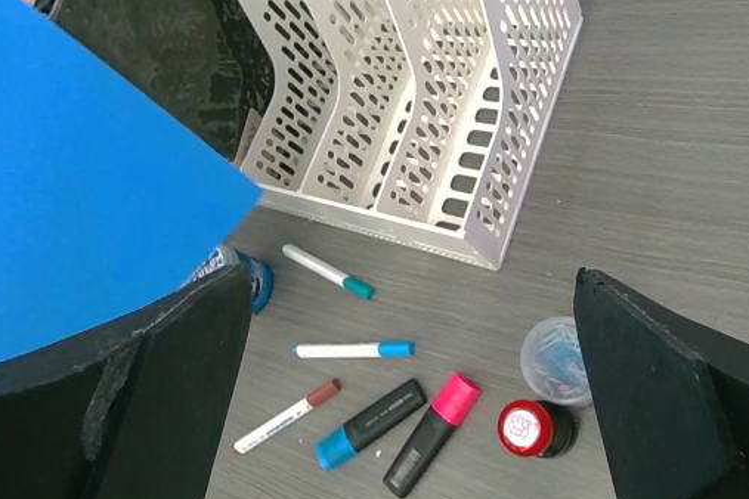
Question: Would it be wrong to deny that the blue folder is to the right of the red-lidded bottle located at column 537, row 428, from the camera's perspective?
Answer: no

Question: With only rightward moves allowed in the camera's view, which of the blue folder or the red-lidded bottle located at column 537, row 428 should be moved to close the gap between them?
Answer: the blue folder

